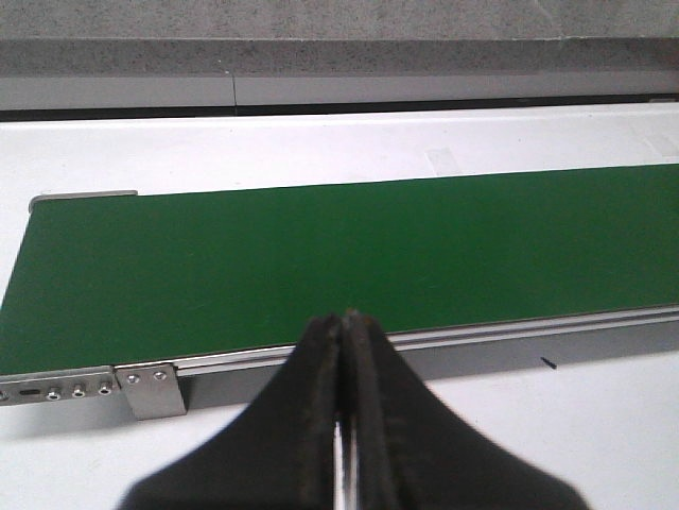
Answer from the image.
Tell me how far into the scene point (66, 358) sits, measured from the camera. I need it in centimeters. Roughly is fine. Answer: 31 centimeters
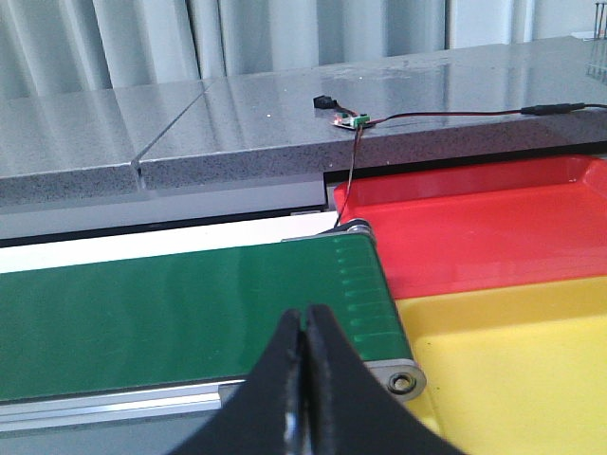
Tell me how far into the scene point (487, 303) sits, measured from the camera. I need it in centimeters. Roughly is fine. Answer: 37 centimeters
